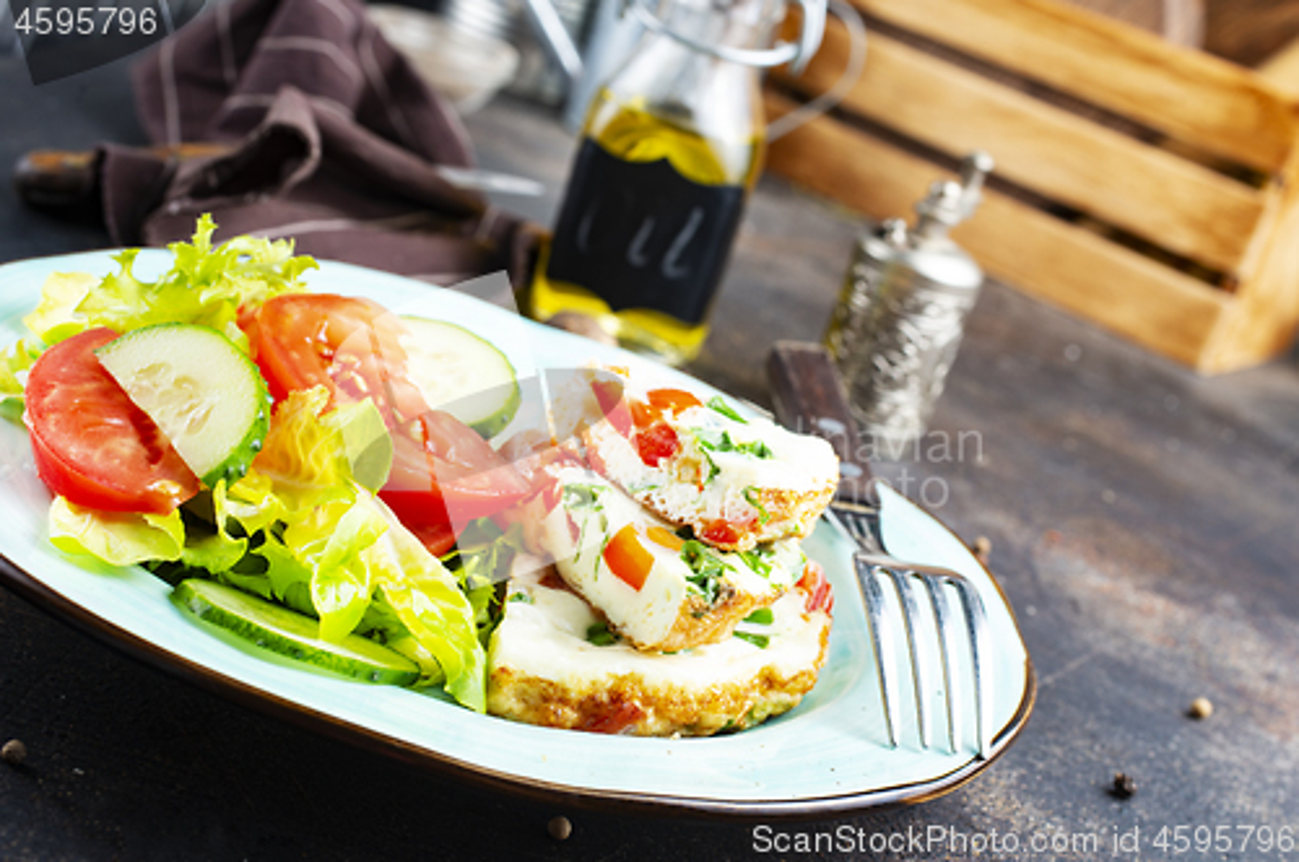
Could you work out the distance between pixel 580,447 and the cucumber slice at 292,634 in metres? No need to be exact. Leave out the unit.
0.09

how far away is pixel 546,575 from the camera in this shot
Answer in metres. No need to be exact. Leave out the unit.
0.37

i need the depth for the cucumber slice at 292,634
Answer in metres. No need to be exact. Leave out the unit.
0.32

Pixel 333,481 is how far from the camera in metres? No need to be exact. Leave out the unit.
0.35

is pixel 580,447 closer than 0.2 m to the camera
nope

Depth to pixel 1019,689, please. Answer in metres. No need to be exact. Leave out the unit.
0.37

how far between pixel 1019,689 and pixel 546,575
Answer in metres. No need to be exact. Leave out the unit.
0.12

